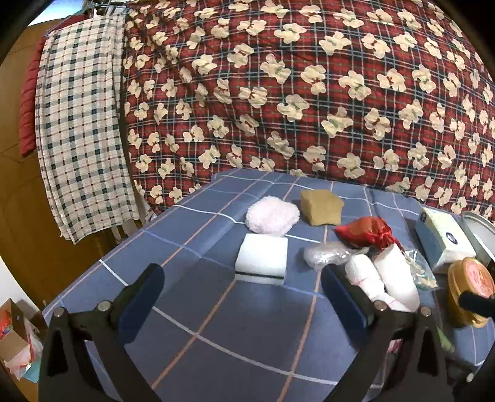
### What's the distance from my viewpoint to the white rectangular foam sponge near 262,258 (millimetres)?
200

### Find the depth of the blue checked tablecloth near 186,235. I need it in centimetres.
27.3

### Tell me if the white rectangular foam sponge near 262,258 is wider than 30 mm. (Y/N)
Y

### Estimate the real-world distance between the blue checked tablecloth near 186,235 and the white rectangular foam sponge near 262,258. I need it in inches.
5.1

